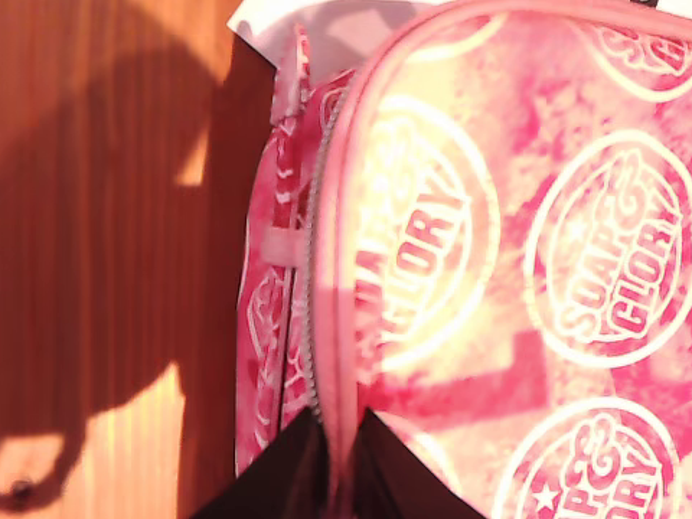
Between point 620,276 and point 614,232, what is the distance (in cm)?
1.1

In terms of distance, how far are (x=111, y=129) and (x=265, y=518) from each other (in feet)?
0.468

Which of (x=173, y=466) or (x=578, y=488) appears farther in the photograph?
(x=173, y=466)

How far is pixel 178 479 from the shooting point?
0.212m

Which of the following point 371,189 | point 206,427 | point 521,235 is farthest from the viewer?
point 206,427

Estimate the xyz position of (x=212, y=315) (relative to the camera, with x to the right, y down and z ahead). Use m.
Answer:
(-0.044, 0.018, 0.211)

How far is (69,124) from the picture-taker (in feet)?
0.619

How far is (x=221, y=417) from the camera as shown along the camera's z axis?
0.215m

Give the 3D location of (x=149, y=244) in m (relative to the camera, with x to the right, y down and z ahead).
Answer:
(-0.061, -0.005, 0.201)

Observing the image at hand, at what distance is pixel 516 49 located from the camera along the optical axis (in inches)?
5.83

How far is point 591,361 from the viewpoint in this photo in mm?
159

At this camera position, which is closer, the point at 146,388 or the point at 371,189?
the point at 371,189

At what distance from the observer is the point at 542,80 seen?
0.151m

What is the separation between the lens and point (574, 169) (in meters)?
0.156

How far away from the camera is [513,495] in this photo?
0.489 ft

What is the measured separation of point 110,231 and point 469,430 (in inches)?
4.75

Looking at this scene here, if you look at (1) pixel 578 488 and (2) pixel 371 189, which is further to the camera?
(1) pixel 578 488

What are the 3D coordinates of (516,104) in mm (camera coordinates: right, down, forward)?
(38, -34, 148)

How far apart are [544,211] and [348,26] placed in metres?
0.104

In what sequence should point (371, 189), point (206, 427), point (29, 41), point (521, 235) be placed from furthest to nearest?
1. point (206, 427)
2. point (29, 41)
3. point (521, 235)
4. point (371, 189)

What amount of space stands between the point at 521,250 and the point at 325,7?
113 millimetres

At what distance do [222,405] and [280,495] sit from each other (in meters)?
0.128

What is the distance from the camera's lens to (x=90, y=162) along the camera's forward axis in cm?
19.2
